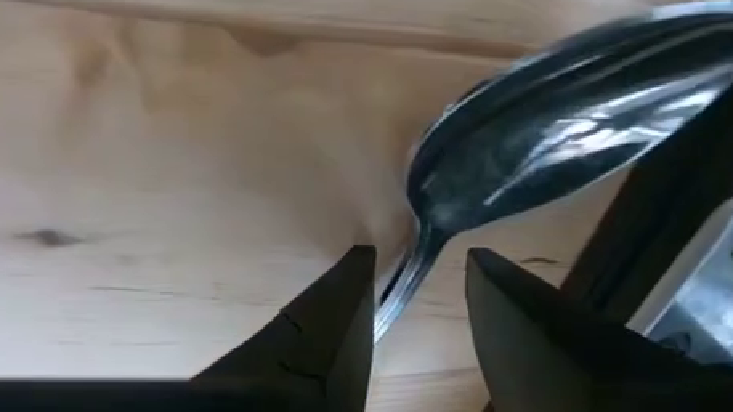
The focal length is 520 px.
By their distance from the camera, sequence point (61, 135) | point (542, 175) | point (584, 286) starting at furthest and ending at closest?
1. point (584, 286)
2. point (542, 175)
3. point (61, 135)

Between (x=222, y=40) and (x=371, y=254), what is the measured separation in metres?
0.049

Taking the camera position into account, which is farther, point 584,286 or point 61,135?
point 584,286

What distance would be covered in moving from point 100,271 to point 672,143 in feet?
0.370

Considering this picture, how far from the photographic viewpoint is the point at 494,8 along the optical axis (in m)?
0.079

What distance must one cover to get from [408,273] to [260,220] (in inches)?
1.39

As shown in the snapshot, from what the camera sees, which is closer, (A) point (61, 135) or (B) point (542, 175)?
(A) point (61, 135)

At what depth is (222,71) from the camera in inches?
2.90

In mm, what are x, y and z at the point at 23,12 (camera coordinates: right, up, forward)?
(-42, 24, 62)

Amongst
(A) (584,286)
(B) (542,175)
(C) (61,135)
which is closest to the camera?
(C) (61,135)

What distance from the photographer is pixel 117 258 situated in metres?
0.090

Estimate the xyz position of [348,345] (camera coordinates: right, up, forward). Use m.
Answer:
(-0.002, -0.019, 0.071)

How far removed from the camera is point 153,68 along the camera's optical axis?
7.0 cm

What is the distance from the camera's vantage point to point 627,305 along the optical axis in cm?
11.8

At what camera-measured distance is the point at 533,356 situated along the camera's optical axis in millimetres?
74

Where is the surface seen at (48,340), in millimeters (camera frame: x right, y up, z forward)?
(-59, -25, 97)

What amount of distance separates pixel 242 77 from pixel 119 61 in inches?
0.65

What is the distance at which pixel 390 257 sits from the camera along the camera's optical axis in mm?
109

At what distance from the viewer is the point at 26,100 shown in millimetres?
68

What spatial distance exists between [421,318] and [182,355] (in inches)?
2.14

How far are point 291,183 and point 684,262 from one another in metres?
0.081

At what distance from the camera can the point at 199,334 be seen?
0.108 metres

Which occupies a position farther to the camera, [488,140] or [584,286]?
[584,286]
